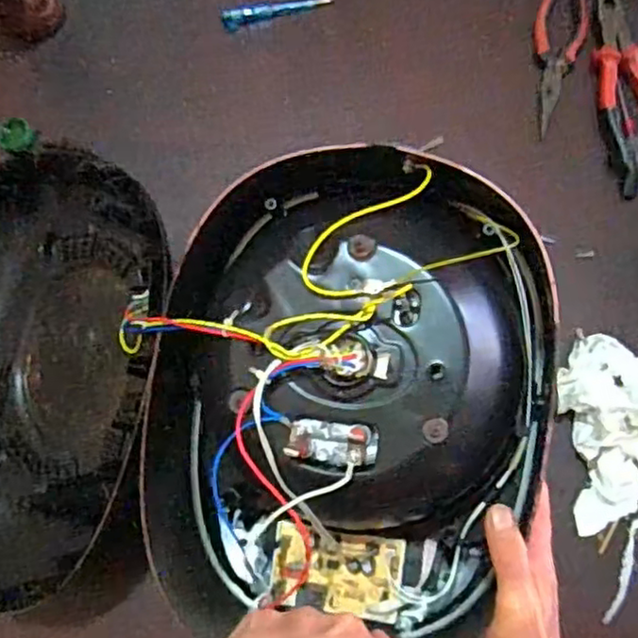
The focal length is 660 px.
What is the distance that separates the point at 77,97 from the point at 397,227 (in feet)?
1.30

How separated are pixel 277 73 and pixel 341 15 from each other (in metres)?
0.09

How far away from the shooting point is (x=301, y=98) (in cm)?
68.0

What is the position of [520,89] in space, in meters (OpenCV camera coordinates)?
(0.197, -0.223, 0.641)

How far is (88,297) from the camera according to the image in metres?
0.58

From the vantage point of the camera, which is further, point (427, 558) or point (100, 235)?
point (100, 235)

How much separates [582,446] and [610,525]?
69 mm

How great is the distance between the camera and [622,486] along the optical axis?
1.740ft

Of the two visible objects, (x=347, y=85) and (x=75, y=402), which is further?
(x=347, y=85)

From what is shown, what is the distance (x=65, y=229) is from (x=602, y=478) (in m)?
0.50

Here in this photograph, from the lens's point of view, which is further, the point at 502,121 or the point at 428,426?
the point at 502,121

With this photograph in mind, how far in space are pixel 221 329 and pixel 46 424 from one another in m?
0.25

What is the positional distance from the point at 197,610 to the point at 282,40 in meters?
0.53

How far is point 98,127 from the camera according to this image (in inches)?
28.16

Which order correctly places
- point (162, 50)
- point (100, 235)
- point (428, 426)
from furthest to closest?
point (162, 50) → point (100, 235) → point (428, 426)

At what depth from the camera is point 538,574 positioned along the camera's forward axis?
414 mm

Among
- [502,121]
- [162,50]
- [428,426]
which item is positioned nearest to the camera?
[428,426]

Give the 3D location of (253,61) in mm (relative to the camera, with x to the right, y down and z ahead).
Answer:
(-64, -258, 690)

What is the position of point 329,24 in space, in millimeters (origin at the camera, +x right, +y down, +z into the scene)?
(13, -293, 677)

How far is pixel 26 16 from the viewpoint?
0.68 metres

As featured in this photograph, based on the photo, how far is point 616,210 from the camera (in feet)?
1.95

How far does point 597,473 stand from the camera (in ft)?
1.76

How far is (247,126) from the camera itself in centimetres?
69.9
